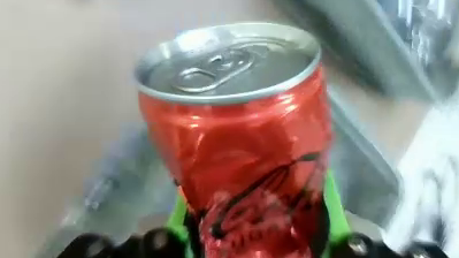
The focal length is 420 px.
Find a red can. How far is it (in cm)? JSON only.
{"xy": [234, 96], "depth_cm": 11.1}
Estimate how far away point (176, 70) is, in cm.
12.9
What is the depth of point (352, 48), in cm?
37.8
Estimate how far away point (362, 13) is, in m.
0.318
